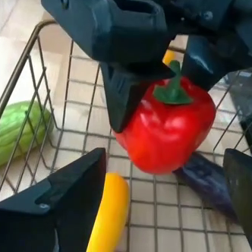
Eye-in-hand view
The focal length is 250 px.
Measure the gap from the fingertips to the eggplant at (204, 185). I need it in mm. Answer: The eggplant at (204, 185) is 181 mm away.
